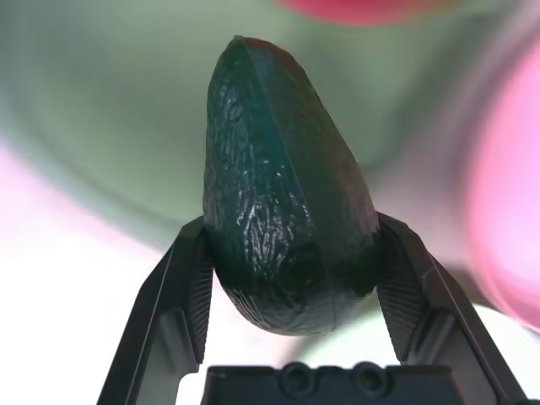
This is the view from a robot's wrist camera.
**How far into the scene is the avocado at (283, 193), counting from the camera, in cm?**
Somewhere near 8.4 centimetres.

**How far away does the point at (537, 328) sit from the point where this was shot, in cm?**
18.3 centimetres or so.

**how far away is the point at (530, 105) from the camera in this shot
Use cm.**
It's about 17.1 centimetres away.

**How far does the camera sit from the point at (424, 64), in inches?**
About 6.4 inches from the camera.

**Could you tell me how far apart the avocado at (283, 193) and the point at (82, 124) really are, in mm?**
Roughly 133 millimetres.

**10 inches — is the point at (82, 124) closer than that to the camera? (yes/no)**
yes

